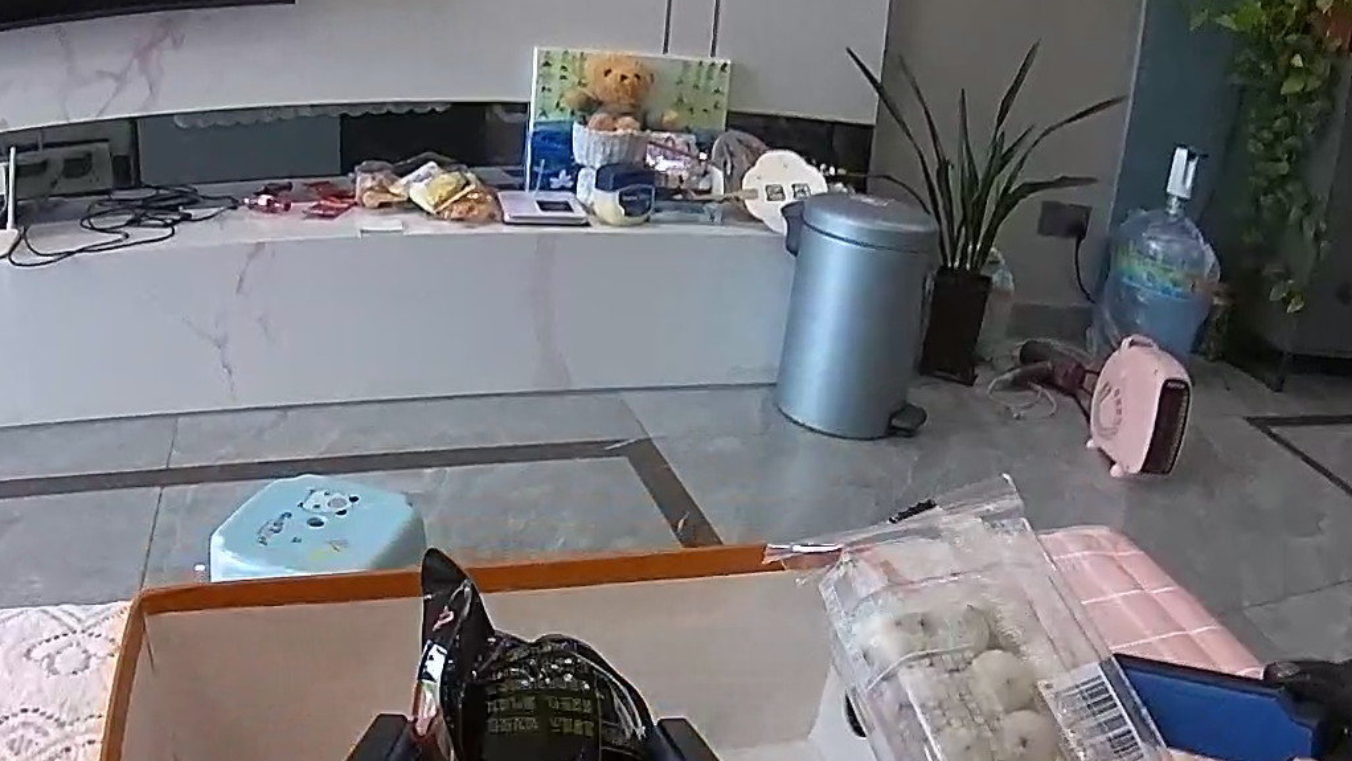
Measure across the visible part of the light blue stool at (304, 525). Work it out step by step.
Physical size ≈ 23.3 cm
Opposite edges: (214, 531), (420, 519)
Size in the image = √((420 − 214)² + (531 − 519)²) = 206 px
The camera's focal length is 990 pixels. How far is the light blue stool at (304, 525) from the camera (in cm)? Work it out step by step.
Depth = focal length × physical size / size in the image = 990 × 23.3 / 206 = 112.0 cm
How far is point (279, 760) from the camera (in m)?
0.39
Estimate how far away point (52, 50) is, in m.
1.47
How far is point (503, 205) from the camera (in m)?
1.72
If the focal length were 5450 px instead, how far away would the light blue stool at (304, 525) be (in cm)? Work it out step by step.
Depth = focal length × physical size / size in the image = 5450 × 23.3 / 206 = 616.4 cm
